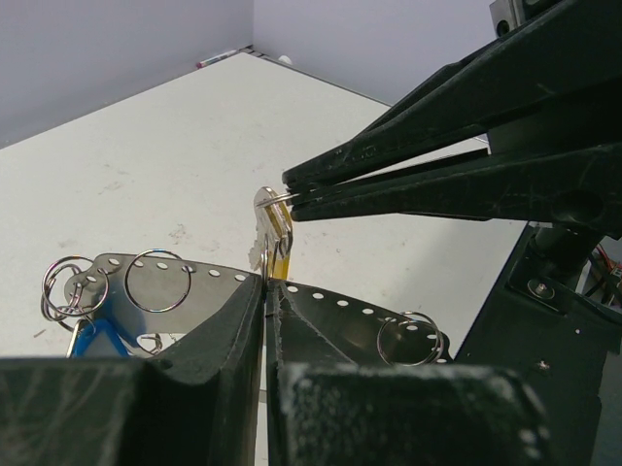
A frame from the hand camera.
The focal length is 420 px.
Identify whichever of the spot at <227, 215> and the spot at <468, 104> lies farther from the camera.

spot at <227, 215>

Is the spot at <434, 356> set back farther from the camera than the spot at <75, 144>?

No

Looking at this photo, what's the depth of the spot at <221, 178>? (Unit: centimeters) Leave out the unit.

62.4

